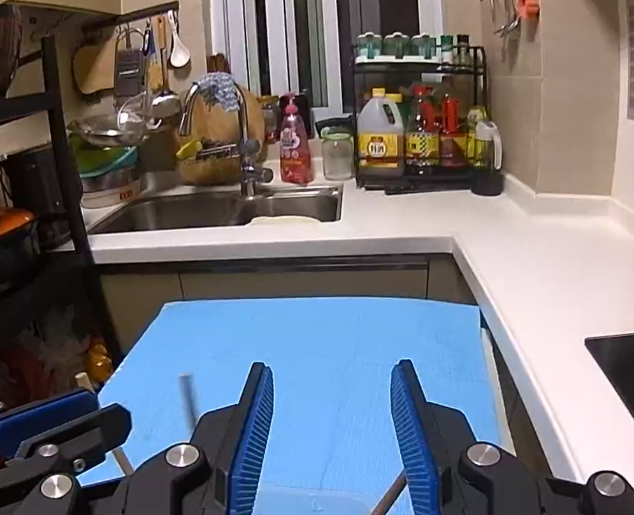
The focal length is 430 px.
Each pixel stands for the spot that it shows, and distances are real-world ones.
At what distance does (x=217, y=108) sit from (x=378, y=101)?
45.1cm

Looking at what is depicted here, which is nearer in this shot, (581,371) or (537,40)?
(581,371)

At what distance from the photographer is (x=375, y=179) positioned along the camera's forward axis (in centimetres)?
120.3

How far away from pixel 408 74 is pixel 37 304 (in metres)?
1.111

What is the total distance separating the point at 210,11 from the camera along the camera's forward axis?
1247mm

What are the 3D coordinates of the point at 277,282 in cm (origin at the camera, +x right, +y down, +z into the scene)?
(-8.2, 5.3, 89.9)

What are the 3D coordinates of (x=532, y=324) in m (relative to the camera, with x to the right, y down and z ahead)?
(0.288, 0.088, 0.518)

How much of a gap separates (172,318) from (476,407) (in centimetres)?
50.7

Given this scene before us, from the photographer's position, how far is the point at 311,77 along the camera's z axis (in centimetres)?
137.9

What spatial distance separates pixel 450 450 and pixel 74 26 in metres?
1.652

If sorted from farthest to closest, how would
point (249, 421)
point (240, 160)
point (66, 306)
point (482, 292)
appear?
point (240, 160) → point (66, 306) → point (482, 292) → point (249, 421)

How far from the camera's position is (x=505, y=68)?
0.990 meters

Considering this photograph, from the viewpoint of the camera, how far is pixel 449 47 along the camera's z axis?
1.108 m

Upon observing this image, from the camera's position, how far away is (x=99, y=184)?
4.005ft

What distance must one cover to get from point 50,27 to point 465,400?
1.523 metres

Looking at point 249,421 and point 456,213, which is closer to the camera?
point 249,421

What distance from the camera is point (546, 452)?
357mm

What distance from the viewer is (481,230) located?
85.1 cm

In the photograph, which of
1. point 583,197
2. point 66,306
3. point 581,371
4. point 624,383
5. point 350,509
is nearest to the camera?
point 350,509

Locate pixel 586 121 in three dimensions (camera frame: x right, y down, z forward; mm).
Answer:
(613, -317, 810)

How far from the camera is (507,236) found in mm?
812

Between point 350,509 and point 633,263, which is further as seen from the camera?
point 633,263

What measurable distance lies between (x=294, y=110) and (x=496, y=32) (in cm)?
64.0
